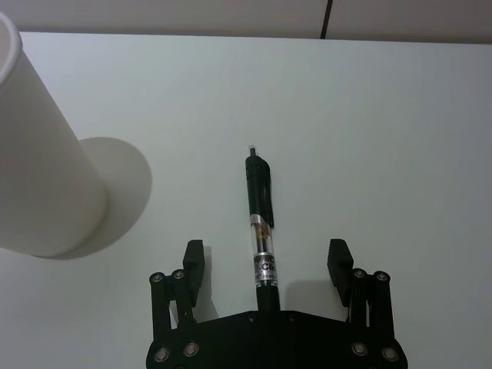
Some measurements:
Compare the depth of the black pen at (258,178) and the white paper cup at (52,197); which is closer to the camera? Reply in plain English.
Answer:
The white paper cup is closer to the camera.
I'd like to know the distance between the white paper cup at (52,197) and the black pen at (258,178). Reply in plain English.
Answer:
11.7 cm or so.
